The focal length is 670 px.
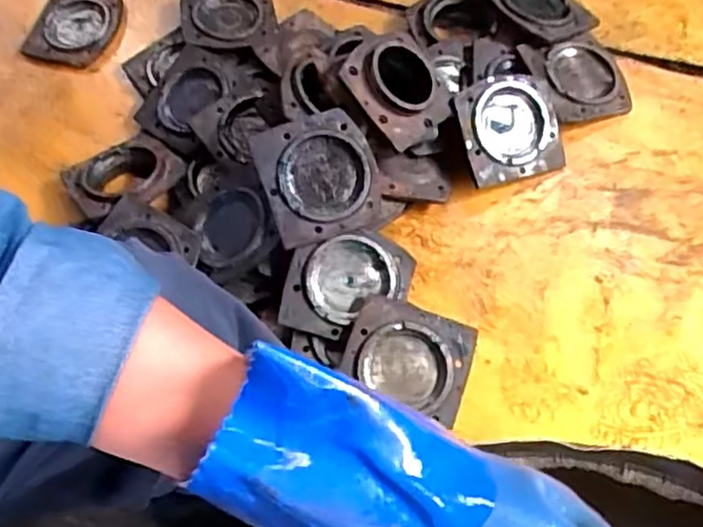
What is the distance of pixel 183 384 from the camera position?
319mm

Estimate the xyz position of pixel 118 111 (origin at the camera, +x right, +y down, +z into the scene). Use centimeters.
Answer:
(-44.9, -29.3, 128.0)

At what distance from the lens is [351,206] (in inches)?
36.68

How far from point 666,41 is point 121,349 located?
121.9 cm

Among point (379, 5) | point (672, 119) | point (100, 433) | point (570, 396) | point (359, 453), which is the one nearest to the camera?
point (359, 453)

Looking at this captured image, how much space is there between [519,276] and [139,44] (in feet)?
3.057

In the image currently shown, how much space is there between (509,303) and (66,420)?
734 millimetres

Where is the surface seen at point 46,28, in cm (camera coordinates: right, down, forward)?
(-66.0, -50.9, 143.5)

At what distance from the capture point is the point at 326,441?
0.923ft

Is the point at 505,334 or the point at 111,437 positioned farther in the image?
the point at 505,334

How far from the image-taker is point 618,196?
104.8cm

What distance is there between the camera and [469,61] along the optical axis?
3.987 ft

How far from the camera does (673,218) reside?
101.3 cm

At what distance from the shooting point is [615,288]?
0.953m

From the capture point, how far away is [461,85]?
1.167 m

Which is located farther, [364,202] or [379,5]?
[379,5]

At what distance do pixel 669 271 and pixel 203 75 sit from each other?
2.792ft

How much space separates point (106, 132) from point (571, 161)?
0.832m

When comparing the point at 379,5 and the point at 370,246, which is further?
the point at 379,5

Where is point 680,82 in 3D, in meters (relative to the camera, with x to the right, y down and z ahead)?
(0.563, -0.311, 1.167)

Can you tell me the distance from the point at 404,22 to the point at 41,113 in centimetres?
77.0

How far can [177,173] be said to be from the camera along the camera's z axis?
1.114 m

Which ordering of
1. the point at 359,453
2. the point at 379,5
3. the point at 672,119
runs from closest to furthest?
the point at 359,453 → the point at 672,119 → the point at 379,5
